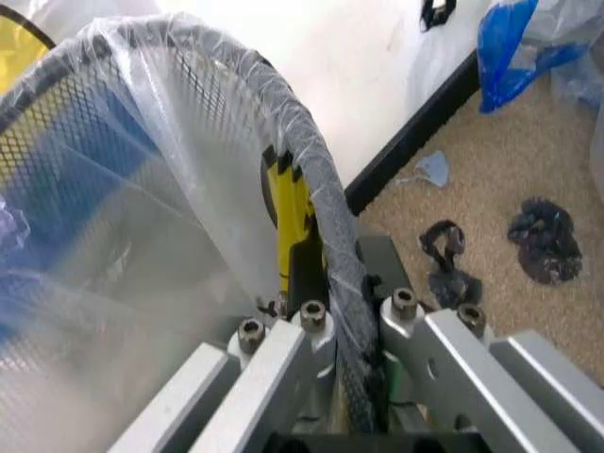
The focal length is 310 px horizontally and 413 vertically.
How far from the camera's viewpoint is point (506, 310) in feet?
1.166

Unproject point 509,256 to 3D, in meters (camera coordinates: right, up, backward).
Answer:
(0.259, -0.025, -0.376)

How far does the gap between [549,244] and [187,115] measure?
1.343 ft

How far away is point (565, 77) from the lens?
1.232 ft

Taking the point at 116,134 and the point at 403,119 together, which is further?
the point at 403,119

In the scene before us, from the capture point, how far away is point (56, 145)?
0.178 metres

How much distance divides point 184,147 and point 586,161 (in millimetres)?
463

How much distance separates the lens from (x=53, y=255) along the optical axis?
197mm

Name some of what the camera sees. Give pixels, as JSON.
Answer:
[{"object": "mesh", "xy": [215, 92]}]

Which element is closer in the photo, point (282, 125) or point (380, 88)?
point (282, 125)

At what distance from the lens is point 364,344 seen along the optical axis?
0.293 feet

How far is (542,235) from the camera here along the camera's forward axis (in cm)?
36.5

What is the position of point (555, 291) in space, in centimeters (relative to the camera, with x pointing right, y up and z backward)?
(28.7, -5.2, -34.0)

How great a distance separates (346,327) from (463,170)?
431 mm

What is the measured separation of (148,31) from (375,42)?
278 millimetres

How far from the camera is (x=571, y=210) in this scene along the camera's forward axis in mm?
361

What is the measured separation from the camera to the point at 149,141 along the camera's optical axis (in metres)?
0.185

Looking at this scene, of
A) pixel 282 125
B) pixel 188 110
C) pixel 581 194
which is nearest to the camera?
pixel 282 125
